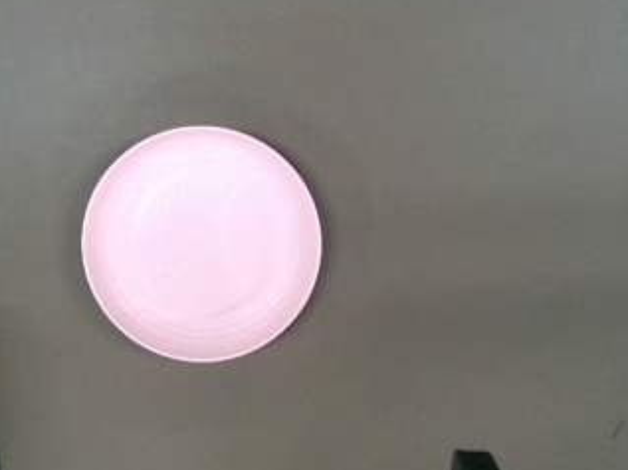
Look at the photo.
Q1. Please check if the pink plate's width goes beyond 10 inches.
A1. no

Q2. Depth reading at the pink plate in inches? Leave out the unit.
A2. 25.8

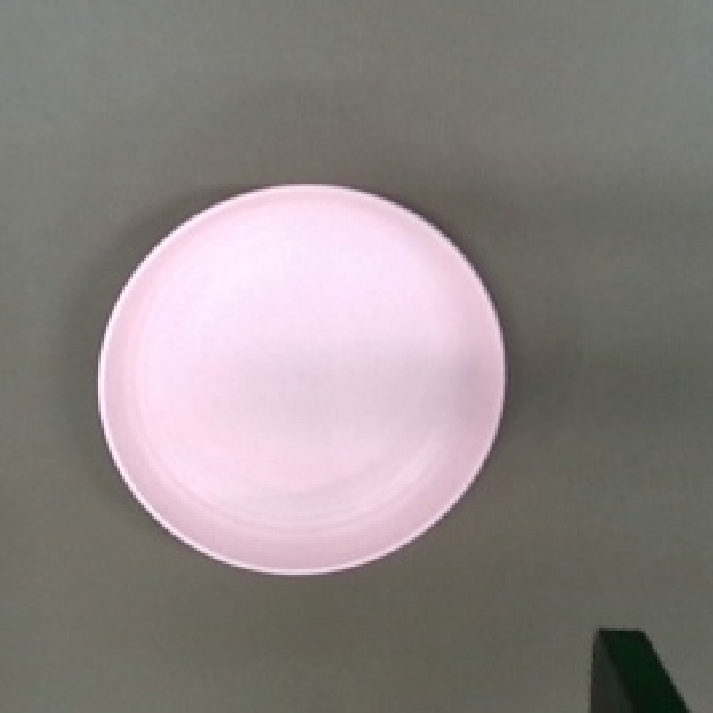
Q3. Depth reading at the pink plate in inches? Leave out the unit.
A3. 20.5

